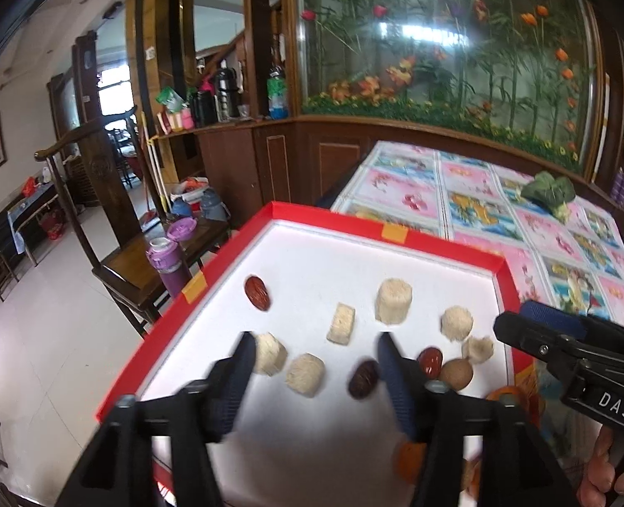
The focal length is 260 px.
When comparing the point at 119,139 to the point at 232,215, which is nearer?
the point at 232,215

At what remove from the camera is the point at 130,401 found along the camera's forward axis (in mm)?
59

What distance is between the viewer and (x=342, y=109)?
1219 millimetres

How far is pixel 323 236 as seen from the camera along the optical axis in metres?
0.270

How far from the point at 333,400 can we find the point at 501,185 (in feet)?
1.837

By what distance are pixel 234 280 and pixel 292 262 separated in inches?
2.24

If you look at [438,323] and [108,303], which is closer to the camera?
[438,323]

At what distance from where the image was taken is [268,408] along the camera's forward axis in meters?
0.132

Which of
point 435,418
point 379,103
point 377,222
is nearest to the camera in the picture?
point 435,418

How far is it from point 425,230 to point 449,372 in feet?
0.685

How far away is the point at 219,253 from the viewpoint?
20.7cm

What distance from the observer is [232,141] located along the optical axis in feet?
4.341

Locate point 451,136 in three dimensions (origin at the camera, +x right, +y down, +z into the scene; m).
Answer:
(0.678, -0.586, 1.034)

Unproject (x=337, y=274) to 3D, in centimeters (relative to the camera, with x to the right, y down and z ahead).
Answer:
(2.3, 1.8, 22.6)

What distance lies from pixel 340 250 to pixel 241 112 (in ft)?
4.950

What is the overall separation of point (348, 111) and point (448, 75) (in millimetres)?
583

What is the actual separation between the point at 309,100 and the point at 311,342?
4.734 feet

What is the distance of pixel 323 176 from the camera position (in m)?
1.449

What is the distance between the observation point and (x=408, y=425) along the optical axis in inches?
2.57

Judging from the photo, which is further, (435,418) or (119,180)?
(119,180)

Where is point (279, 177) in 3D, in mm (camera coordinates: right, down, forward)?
(-194, -453, 1475)

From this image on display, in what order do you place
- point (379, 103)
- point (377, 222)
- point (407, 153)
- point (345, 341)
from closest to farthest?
point (345, 341) → point (377, 222) → point (407, 153) → point (379, 103)

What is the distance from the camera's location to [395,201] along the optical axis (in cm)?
35.8
